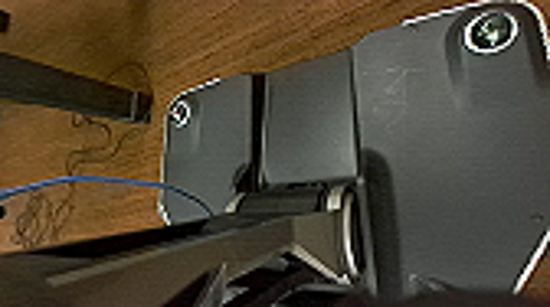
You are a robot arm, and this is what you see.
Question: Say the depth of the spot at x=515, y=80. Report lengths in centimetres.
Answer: 36.3 cm.

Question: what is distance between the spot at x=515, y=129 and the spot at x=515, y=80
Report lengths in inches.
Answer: 2.4 in.

